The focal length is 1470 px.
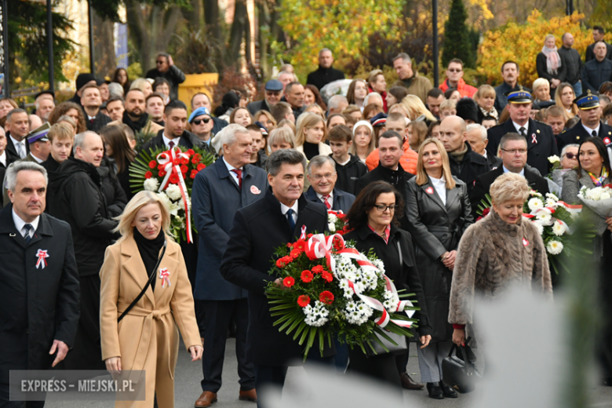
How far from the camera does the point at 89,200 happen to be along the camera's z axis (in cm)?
1332

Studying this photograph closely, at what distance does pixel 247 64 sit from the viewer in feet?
196

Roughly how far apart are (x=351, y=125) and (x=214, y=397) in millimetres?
8106

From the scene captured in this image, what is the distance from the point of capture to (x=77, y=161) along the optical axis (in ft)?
44.1

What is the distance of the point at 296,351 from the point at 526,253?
2889 millimetres

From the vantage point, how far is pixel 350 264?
9.45m

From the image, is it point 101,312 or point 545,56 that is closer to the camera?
point 101,312

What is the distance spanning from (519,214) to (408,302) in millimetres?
2588

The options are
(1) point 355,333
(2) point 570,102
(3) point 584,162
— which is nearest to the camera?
(1) point 355,333

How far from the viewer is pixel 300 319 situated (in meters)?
9.18

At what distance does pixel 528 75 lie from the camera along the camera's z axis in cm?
4575

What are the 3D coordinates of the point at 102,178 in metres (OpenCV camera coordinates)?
(-1.97, -0.25, 14.20)

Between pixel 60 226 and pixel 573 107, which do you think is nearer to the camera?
pixel 60 226

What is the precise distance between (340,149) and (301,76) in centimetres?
3365

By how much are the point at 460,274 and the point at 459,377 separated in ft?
31.0

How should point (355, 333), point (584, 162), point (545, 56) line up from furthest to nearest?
point (545, 56), point (584, 162), point (355, 333)

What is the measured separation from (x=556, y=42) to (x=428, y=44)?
5.48m

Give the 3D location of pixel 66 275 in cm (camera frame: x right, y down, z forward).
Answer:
(-170, 50, 1041)

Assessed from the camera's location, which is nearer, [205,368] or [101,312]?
[101,312]

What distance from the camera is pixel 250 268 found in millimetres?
9664

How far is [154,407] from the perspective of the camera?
10.6m

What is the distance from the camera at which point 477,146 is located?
1728cm

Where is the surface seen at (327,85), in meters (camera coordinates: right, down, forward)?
(0.42, -2.32, 28.75)
